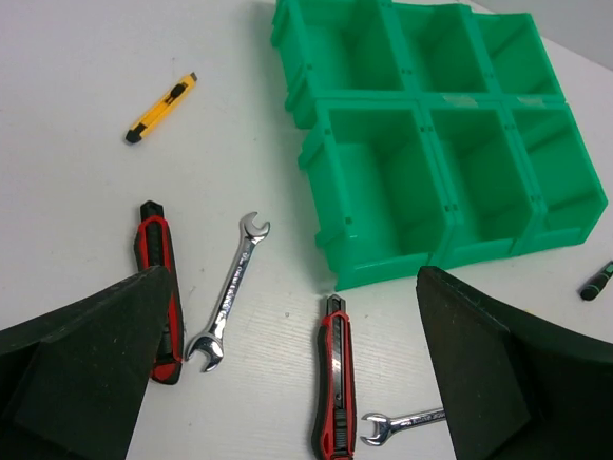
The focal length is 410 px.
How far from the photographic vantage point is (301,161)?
43.9cm

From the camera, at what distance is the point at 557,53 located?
68.5cm

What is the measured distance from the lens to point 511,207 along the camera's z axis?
18.67 inches

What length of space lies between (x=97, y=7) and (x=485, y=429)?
504 mm

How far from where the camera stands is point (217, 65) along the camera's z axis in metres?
0.453

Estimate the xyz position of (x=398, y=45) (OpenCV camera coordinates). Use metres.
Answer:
(0.100, -0.200, 0.445)

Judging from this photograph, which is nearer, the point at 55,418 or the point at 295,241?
the point at 55,418

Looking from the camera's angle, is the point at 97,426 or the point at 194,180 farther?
the point at 194,180

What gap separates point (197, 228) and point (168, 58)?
19.0 centimetres

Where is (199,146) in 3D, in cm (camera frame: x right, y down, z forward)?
(-10.8, -8.5, 42.0)

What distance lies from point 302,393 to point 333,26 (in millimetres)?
418

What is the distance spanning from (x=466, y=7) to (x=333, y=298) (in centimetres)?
39.5

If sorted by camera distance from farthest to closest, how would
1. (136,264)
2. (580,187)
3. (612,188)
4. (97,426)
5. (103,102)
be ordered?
1. (612,188)
2. (580,187)
3. (103,102)
4. (136,264)
5. (97,426)

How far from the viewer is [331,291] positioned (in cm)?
42.3

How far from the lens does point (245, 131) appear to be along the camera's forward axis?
0.441m

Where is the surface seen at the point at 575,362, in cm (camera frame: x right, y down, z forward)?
(4.1, 2.0, 6.2)

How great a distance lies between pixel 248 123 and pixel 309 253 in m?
0.155

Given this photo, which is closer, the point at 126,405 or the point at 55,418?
the point at 55,418

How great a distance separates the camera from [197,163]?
41.4 cm

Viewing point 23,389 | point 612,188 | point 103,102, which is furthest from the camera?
point 612,188

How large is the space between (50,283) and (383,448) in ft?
1.107

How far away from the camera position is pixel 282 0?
0.422 meters

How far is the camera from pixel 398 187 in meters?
0.460
